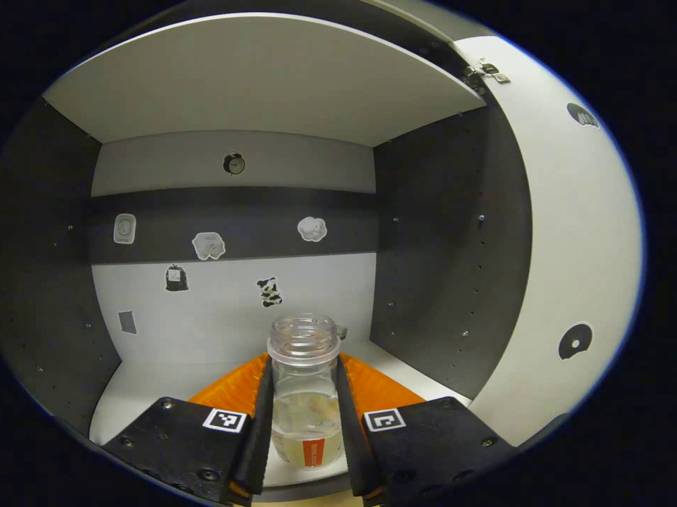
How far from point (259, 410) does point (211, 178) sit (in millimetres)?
309

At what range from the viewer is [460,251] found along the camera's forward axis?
245 mm

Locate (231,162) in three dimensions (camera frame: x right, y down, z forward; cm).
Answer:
(-14.7, -15.0, 27.0)

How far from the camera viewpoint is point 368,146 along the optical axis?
0.369 m

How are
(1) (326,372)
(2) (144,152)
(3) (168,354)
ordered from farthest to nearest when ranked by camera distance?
(3) (168,354) > (2) (144,152) > (1) (326,372)

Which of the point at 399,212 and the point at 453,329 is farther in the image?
the point at 399,212

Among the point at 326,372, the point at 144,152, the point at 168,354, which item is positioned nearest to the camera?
the point at 326,372

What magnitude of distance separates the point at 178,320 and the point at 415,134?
1.568 feet

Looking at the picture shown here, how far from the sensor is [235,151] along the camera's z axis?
27.0 centimetres

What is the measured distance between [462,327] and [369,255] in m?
0.204

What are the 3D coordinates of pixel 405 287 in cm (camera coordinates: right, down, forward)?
(10.4, 5.9, 33.4)

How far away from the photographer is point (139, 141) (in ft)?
0.639

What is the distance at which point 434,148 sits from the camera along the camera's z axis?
0.851ft

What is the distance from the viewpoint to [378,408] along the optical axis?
0.073 m

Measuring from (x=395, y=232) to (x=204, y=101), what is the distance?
1.127 ft

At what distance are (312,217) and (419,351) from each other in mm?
280

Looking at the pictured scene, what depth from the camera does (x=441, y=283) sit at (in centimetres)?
27.2

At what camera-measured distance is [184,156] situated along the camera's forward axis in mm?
237

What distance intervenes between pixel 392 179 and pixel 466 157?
0.470 ft

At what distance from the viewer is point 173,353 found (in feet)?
0.842

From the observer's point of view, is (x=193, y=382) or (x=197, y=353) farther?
(x=197, y=353)

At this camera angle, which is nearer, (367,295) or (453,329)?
(453,329)

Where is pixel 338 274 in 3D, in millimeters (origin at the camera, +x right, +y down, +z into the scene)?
(0, 39, 361)
